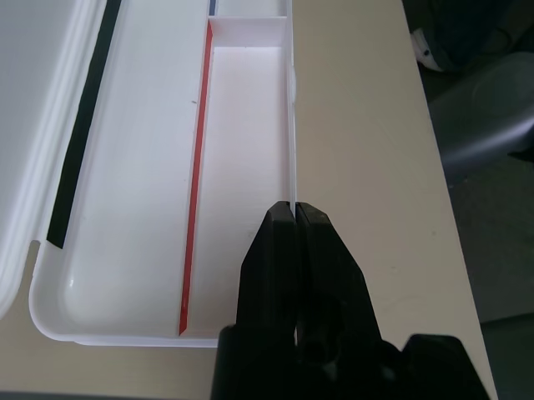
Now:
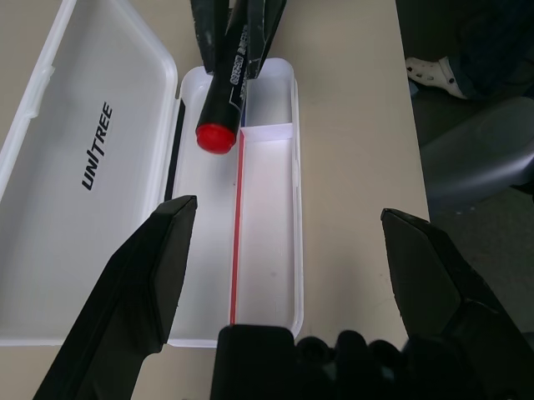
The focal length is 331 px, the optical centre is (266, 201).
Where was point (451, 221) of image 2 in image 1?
hidden
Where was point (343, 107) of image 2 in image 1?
[329, 60]
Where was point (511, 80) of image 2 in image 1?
[485, 50]
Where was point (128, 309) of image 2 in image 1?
on the gripper
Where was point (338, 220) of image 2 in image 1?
[333, 201]
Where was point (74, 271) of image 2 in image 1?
out of view
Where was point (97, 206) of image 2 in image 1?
out of view
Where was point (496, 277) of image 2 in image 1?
[478, 251]
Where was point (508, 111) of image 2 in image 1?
[506, 69]
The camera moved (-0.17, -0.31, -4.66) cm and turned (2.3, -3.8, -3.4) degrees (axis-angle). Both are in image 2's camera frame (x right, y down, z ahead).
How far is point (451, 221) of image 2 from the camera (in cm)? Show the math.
Same point in image 1: hidden, so can't triangulate
Depth by eye ≈ 90.8 cm
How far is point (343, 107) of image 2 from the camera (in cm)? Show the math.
Same point in image 1: (329, 60)
Lens distortion: small
Without the rotation = (329, 60) rotated by (-2.3, 3.8, 3.4) degrees = (359, 78)
Shift in y = 78 - 107 = -29 px
Pixels from centre = 78 - 201 = -123 px
Depth = (focal length · move down - pixels from centre · move ahead) / shift = (331 · (-0.31) - (-123) · (-4.66)) / (-29) = (-102.61 - 573.18) / (-29) = -675.79 / (-29) = 23.3 cm
